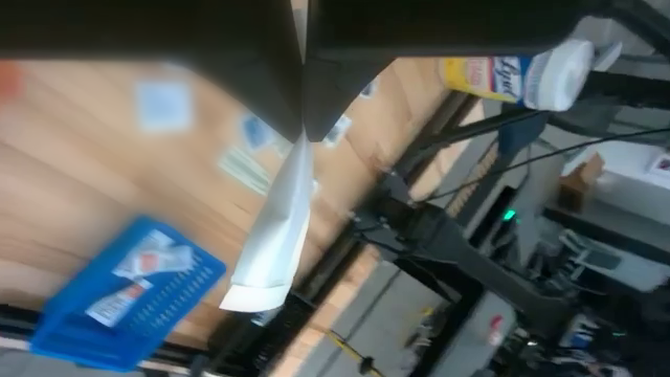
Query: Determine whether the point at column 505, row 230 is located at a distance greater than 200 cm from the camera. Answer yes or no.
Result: no
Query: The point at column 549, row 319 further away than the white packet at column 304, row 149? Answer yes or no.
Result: yes
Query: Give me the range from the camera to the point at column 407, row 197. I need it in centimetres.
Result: 66.6 cm
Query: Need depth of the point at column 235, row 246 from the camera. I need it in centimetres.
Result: 47.0 cm
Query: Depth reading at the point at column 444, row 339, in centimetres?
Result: 93.5 cm
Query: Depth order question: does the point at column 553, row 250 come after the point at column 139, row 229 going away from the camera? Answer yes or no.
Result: yes
